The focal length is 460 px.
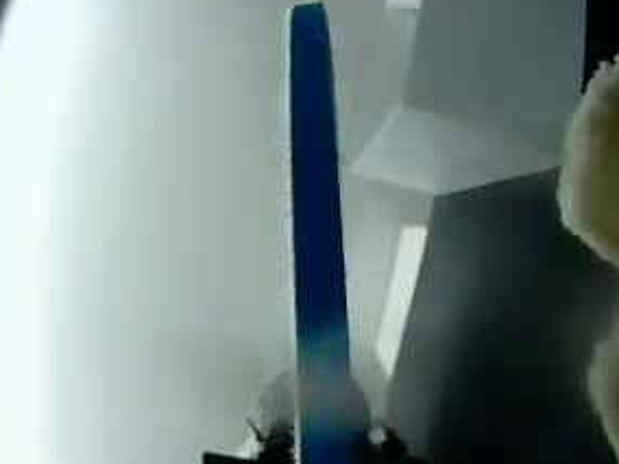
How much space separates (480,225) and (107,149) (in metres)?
1.473

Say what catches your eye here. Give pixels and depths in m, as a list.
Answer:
- insole (319, 347): 0.073 m

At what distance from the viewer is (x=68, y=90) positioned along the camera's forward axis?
1.579 meters

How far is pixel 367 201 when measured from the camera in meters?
1.590

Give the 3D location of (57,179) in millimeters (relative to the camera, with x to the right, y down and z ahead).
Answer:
(-965, -237, 1589)

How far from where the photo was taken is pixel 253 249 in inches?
62.47

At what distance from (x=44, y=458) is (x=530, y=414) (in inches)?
80.63

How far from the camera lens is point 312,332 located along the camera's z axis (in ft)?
0.243

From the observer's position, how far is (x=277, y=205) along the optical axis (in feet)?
5.194

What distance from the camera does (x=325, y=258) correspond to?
7.8 centimetres

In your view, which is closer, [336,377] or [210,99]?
[336,377]

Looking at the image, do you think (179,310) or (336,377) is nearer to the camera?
(336,377)

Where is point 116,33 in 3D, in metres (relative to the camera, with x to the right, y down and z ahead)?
(-0.740, -0.798, 1.570)

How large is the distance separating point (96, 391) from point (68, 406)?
0.168m

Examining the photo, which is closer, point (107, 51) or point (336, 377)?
point (336, 377)

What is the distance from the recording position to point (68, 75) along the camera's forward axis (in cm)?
157.7

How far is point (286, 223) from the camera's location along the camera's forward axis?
1586 mm

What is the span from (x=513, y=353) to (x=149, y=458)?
5.581 ft
